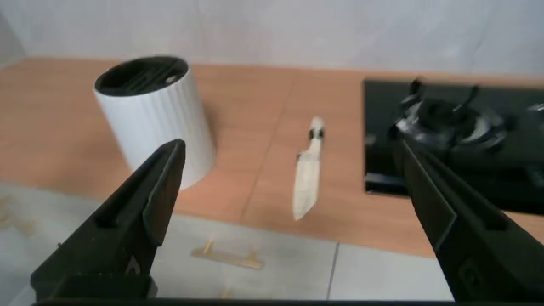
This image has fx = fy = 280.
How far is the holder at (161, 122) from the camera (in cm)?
41.8
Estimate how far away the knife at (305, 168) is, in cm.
50.4
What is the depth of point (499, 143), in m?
0.527
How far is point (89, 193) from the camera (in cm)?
51.0
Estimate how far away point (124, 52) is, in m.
1.021
